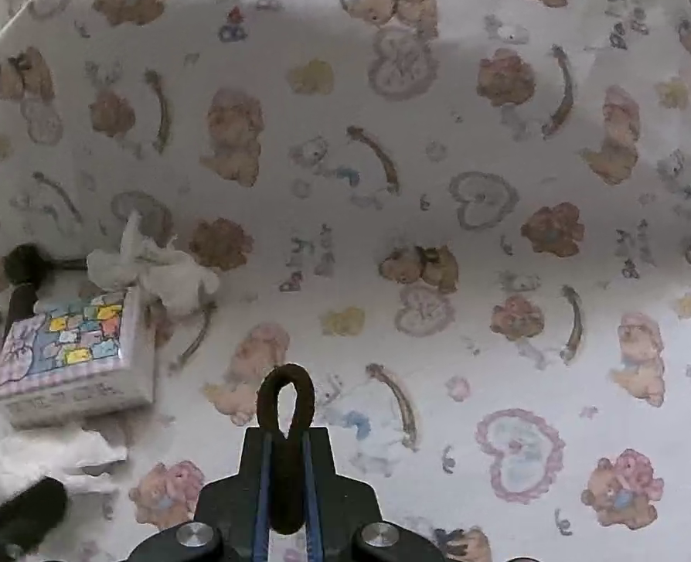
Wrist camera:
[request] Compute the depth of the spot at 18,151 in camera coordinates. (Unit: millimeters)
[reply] The camera is separated from the spot at 18,151 by 198 millimeters.
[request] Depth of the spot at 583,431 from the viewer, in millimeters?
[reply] The spot at 583,431 has a depth from the camera of 157 millimeters.
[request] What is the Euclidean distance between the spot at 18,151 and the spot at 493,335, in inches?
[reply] The segment joining the spot at 18,151 and the spot at 493,335 has a length of 9.8 inches.
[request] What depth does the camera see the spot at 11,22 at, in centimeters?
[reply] Relative to the camera, the spot at 11,22 sits at a depth of 15.2 centimeters.
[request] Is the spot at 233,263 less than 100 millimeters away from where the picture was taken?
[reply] no
